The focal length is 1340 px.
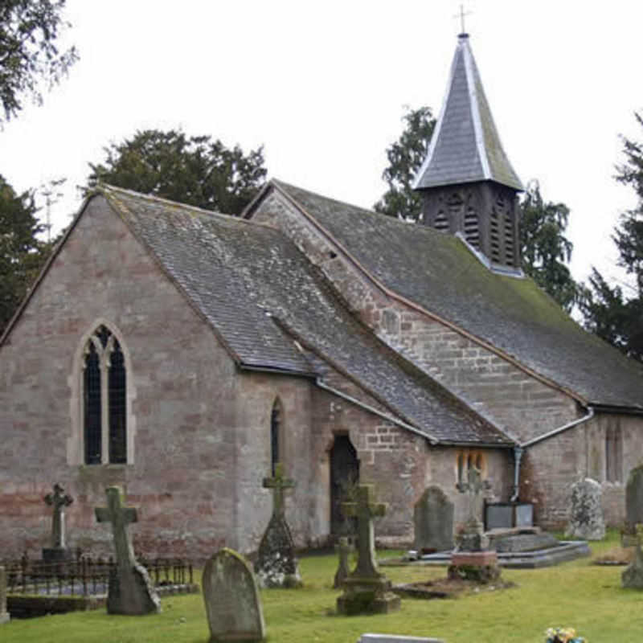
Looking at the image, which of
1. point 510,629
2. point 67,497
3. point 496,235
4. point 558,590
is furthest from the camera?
point 496,235

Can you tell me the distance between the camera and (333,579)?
24.3 meters

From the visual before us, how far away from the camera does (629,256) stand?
47.3 meters

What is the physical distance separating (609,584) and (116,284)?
13.9m

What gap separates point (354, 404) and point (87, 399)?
6185mm

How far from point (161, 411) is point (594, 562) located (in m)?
10.0

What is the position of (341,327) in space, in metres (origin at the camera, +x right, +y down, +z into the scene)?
(0.52, 0.16, 35.12)

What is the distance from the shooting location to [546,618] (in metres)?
18.0

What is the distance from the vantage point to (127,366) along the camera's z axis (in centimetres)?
3028

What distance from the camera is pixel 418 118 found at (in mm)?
65188

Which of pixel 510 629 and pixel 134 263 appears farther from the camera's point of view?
pixel 134 263

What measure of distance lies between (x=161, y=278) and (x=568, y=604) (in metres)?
13.7

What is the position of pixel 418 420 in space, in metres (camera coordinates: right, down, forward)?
(2.24, 2.29, 30.95)

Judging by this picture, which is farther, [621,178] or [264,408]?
[621,178]

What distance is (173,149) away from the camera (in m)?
52.4

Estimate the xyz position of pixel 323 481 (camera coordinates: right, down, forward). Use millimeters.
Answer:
(48, 3780, 31766)

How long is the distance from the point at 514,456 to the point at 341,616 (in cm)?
1640

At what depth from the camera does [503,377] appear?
35.0 m

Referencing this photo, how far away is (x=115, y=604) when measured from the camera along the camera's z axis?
66.6ft

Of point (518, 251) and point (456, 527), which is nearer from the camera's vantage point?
point (456, 527)

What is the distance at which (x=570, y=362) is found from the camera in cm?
3916

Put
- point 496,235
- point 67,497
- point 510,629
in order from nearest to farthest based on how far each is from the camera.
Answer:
1. point 510,629
2. point 67,497
3. point 496,235

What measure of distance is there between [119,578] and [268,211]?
19.5 meters
